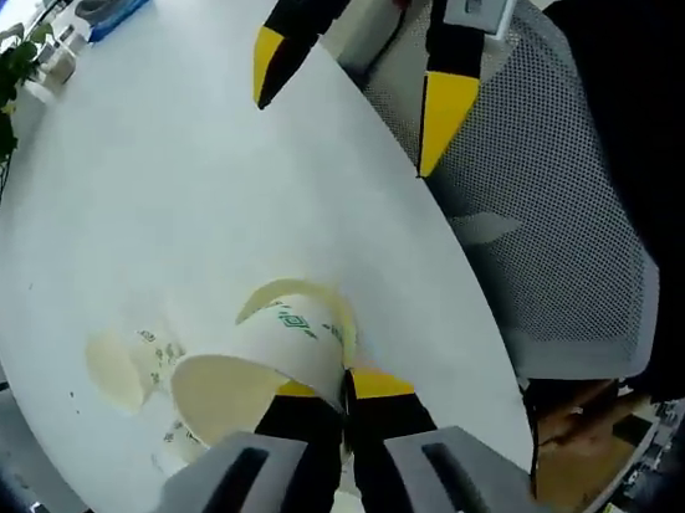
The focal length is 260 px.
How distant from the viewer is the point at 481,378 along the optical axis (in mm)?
239

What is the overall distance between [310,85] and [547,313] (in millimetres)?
348

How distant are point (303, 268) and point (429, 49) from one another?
193 mm

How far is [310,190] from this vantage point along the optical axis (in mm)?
232

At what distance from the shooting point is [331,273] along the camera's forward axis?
0.231m

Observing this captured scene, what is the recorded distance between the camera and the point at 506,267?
0.233m

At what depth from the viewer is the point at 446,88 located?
0.081 metres

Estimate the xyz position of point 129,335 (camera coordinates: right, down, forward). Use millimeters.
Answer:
(-184, 72, 165)

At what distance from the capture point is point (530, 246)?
0.202 metres

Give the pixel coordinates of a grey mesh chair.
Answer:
(558, 234)

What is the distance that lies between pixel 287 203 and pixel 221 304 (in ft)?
0.371

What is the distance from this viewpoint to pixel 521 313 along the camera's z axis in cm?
23.6

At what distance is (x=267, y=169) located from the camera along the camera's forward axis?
0.753 ft

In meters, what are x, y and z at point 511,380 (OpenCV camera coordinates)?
(0.202, 0.151, 0.241)

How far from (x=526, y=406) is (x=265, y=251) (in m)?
0.404

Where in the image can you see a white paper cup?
(249, 364)

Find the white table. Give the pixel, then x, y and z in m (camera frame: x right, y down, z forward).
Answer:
[185,173], at (-0.160, -0.083, 0.224)
